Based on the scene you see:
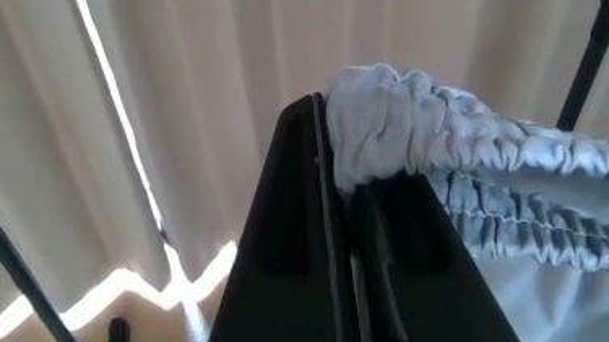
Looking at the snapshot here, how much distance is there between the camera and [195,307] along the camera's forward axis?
3.899 feet

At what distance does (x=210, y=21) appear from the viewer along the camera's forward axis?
0.782 m

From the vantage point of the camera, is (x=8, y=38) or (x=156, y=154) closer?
(x=8, y=38)

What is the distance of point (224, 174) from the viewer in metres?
1.035

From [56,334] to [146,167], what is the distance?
0.314m

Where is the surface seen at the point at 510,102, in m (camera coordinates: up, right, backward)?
(0.140, 0.417, -1.074)

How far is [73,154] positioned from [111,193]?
0.111 m

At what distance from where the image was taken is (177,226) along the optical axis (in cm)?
109.1

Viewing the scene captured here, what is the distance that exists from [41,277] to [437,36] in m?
0.919

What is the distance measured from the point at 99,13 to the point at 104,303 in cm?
71.2

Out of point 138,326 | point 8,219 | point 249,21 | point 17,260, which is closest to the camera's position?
point 17,260

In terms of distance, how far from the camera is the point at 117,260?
1.158 m

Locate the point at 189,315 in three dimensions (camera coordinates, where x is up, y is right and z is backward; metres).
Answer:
(-0.318, -0.258, -1.176)

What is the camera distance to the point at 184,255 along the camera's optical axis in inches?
45.56

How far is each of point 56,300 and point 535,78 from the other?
1.104m

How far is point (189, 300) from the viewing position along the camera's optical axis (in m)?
1.197

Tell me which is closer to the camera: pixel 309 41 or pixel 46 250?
pixel 309 41

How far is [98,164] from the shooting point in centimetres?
94.1

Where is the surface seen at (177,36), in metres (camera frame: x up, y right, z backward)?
(0.207, -0.197, -0.792)

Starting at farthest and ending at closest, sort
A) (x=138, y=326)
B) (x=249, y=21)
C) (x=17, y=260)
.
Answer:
(x=138, y=326) > (x=249, y=21) > (x=17, y=260)

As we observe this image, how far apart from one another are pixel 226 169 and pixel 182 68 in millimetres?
250

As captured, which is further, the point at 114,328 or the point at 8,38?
the point at 114,328

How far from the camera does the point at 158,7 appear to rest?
74.8cm
